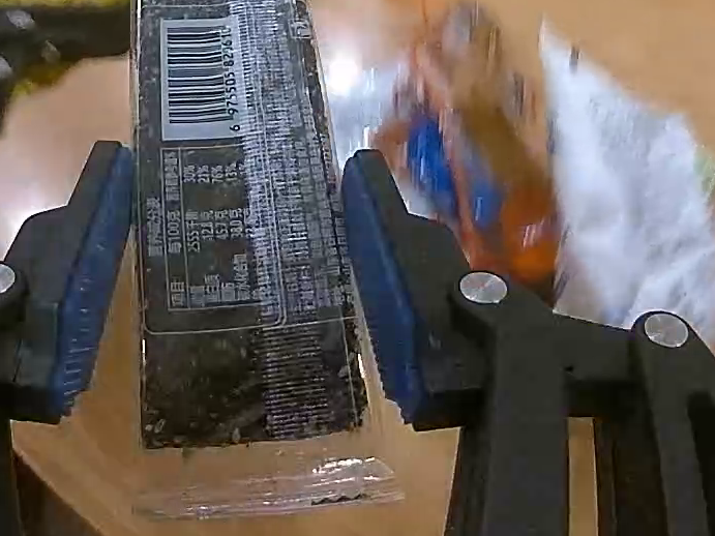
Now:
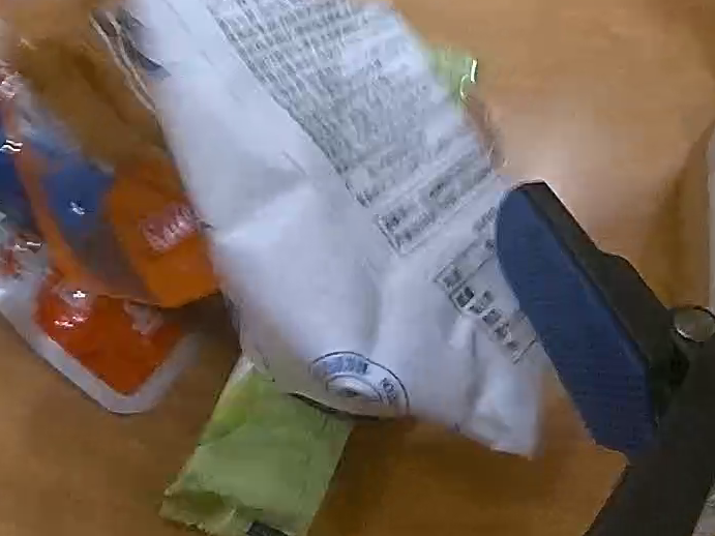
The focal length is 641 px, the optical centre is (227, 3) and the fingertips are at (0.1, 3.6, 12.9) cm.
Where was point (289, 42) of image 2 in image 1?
[626, 138]
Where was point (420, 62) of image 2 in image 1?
[692, 161]
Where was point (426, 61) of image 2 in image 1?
[696, 161]
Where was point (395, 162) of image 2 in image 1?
[665, 218]
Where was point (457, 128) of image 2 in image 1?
[702, 208]
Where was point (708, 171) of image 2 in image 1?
out of view
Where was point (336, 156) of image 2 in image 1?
[638, 204]
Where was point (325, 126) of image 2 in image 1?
[635, 187]
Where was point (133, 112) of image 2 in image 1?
[526, 151]
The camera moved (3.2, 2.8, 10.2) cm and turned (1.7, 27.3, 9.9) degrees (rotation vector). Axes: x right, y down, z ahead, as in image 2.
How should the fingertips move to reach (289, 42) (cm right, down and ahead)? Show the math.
Same point in image 1: (626, 138)
Lens distortion: too large to triangulate
Depth by eye ≈ 12.6 cm
Right of the camera = (x - centre x) × depth / focal length = (289 - 227) × 12.6 / 641 = 1.2 cm
Down from the camera = (y - centre y) × depth / focal length = (42 - 3) × 12.6 / 641 = 0.8 cm
Offset = (right, down, depth) - fingertips = (1.2, 0.8, 12.6) - (0.1, 3.6, 12.9) = (1.1, -2.8, -0.3) cm
If I closed now, would that point be between the fingertips? no
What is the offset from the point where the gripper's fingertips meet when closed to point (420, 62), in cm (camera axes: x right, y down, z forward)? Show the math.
Same point in image 1: (692, 161)
Lens distortion: too large to triangulate
Depth by eye ≈ 13.7 cm
Right of the camera ≈ 4.3 cm
Down from the camera ≈ 1.3 cm
Offset = (right, down, depth) - fingertips = (4.3, 1.3, 13.7) - (0.1, 3.6, 12.9) = (4.2, -2.3, 0.8) cm
If I closed now, would that point be between the fingertips? no
